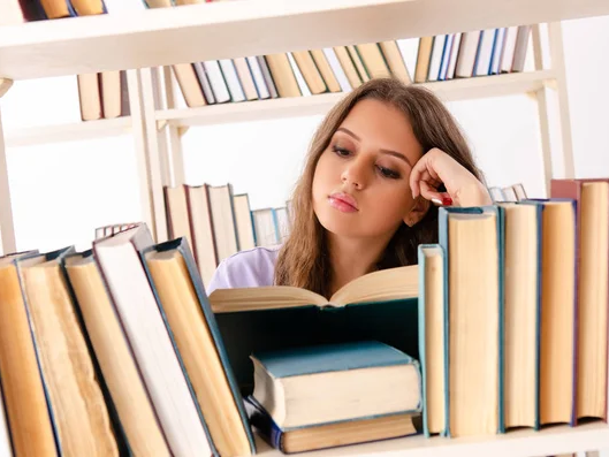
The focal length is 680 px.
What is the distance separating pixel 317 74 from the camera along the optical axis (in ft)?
6.65

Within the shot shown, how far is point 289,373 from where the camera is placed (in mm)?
596

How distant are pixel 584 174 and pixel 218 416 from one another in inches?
96.9

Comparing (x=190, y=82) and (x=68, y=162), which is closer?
(x=190, y=82)

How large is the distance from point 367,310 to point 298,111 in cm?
142

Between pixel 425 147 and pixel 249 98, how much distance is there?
2.61 feet

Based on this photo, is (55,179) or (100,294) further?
(55,179)

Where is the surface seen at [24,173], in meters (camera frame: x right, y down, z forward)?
(-1.17, -0.23, 2.82)

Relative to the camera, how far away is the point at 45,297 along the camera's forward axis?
583mm

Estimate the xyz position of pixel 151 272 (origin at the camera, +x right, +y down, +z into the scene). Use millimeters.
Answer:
(-135, 39, 597)

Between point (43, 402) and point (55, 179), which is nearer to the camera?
point (43, 402)

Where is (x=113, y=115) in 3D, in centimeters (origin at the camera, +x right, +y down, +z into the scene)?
(-58, -34, 205)

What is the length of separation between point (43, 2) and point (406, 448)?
22.2 inches

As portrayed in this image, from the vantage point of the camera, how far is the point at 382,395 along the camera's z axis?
0.61 meters

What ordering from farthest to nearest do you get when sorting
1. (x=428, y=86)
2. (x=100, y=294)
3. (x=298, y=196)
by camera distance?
(x=428, y=86) > (x=298, y=196) > (x=100, y=294)

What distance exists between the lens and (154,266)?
1.96ft

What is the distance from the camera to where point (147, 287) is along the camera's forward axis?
0.59 meters

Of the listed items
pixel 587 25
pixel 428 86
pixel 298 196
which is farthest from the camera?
pixel 587 25

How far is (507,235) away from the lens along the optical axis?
606 mm

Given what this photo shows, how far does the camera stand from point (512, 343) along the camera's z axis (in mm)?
614

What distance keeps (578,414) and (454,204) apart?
0.59 metres

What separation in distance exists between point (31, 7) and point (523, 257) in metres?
0.55

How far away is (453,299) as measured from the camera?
0.61 metres
